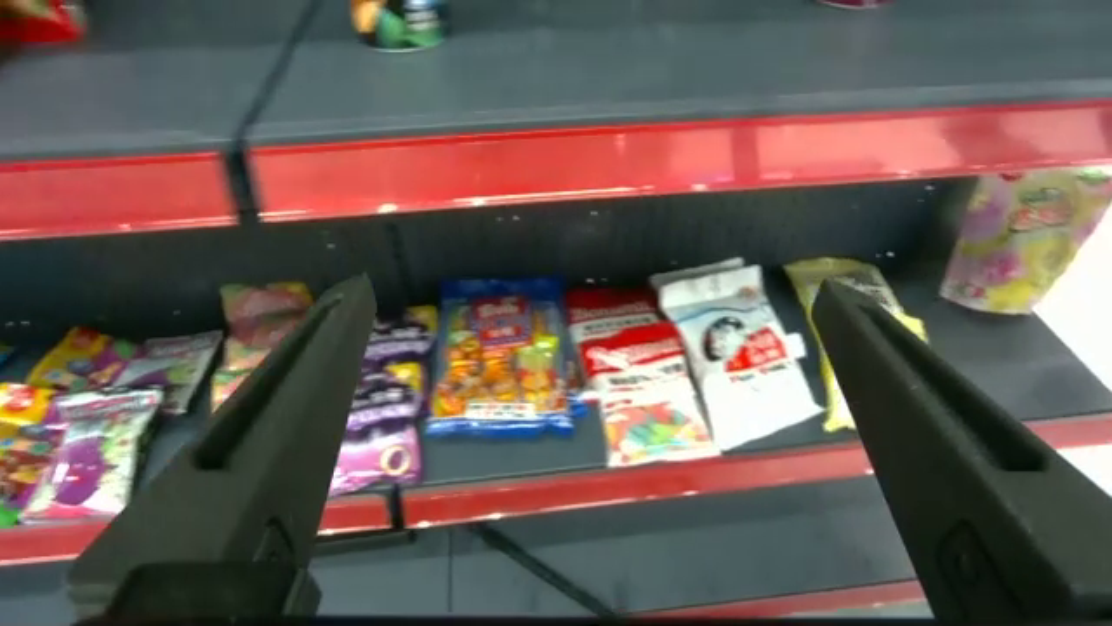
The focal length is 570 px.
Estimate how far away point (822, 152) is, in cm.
32.9
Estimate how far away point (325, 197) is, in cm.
32.0
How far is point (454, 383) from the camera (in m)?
0.652
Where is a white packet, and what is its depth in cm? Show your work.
Position in the image: (742, 353)
Opposite edges: (712, 275), (774, 430)
Size in the image = √((774 - 712)² + (430 - 275)²) = 167 px
True size ≈ 20.4 cm
Depth = focal length · true size / size in the image = 570 · 20.4 / 167 = 69.6 cm
